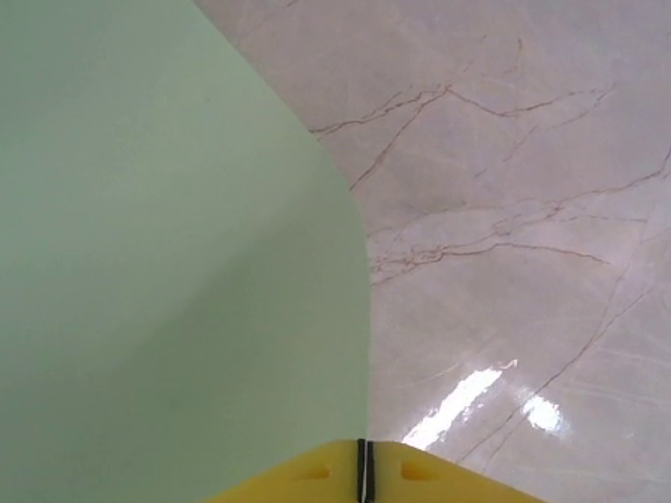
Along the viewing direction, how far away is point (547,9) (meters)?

The camera is separated from point (547,9) by 0.142 m.

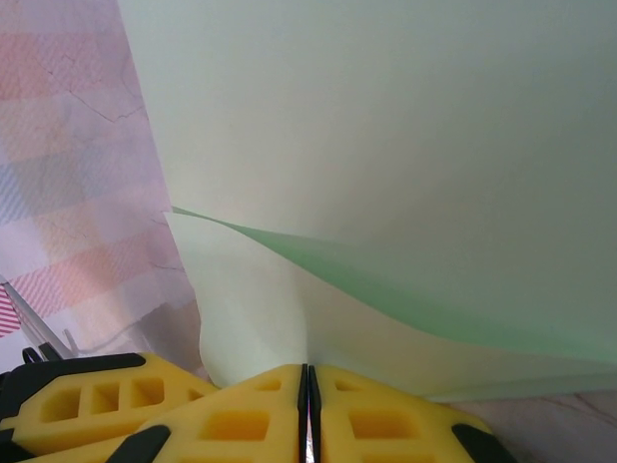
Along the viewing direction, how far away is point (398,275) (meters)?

The camera is separated from point (398,275) by 0.064 m.

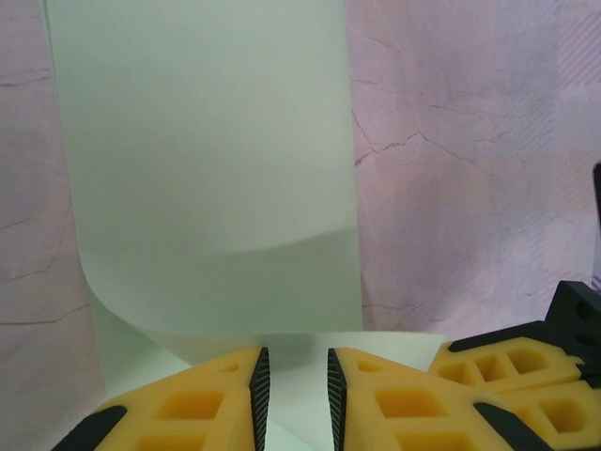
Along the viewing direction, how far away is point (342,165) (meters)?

The camera is separated from point (342,165) by 0.141 m.

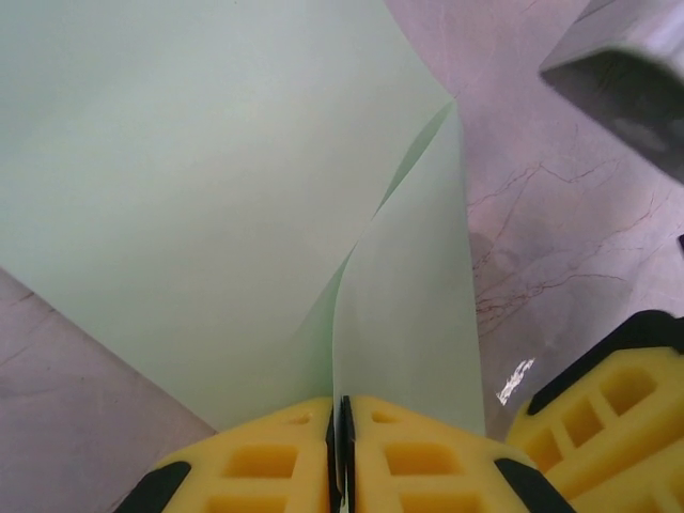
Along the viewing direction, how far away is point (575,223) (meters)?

The camera is separated from point (575,223) by 0.136 m.

